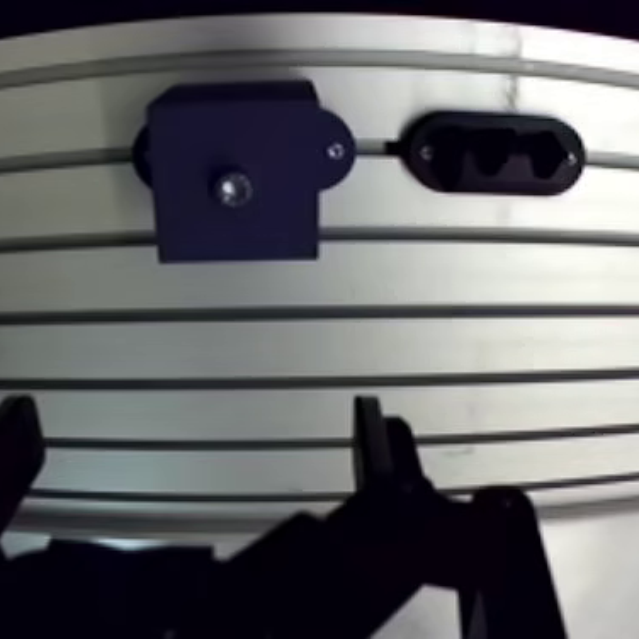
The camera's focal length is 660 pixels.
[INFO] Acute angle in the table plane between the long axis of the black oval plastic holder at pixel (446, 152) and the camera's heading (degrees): 87 deg
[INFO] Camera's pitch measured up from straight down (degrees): 28 deg
